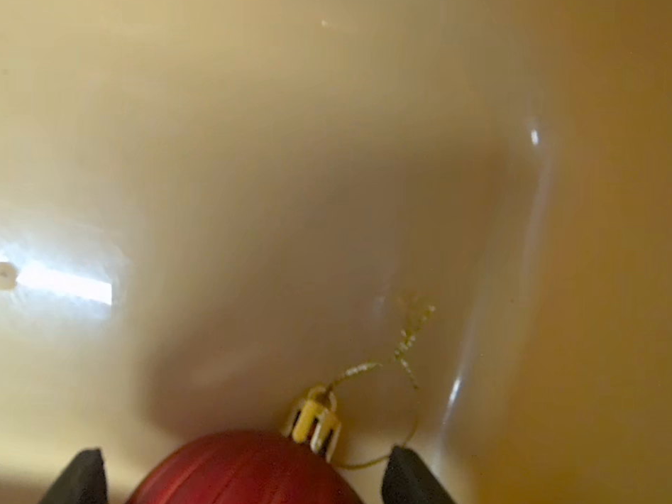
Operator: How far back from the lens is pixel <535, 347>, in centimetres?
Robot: Approximately 12.2 centimetres
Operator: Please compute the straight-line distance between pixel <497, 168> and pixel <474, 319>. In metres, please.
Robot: Approximately 0.032 metres
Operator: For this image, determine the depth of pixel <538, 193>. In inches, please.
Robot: Approximately 4.5 inches
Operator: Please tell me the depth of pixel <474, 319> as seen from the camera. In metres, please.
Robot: Approximately 0.120 metres
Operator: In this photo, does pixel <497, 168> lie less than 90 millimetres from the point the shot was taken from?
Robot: No
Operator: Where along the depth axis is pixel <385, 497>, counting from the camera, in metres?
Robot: Approximately 0.086 metres
